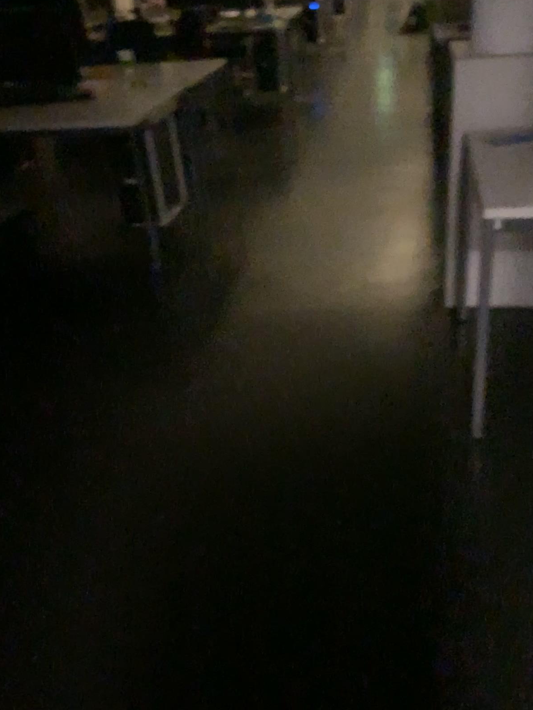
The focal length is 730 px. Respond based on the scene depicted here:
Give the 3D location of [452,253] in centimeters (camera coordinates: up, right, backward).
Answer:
(45, 84, -323)

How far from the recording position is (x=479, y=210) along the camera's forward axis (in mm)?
1949

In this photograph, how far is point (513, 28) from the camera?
2469mm

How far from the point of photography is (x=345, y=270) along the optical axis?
337 centimetres

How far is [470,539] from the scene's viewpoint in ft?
6.08

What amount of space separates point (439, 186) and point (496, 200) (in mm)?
2428

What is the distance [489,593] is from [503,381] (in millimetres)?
903

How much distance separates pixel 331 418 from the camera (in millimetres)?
2363

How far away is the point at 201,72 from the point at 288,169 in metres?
0.85

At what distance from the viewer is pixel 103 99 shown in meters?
3.79

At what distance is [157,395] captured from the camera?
8.45 ft

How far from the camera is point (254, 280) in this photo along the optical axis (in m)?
3.37

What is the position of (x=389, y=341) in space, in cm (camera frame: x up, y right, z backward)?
(5, 47, -277)

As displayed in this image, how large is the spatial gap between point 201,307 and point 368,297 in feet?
2.40

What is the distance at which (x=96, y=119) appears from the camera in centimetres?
341

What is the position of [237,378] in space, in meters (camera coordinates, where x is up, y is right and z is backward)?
(-0.08, -0.10, -2.63)

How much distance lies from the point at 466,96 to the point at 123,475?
1.78 meters
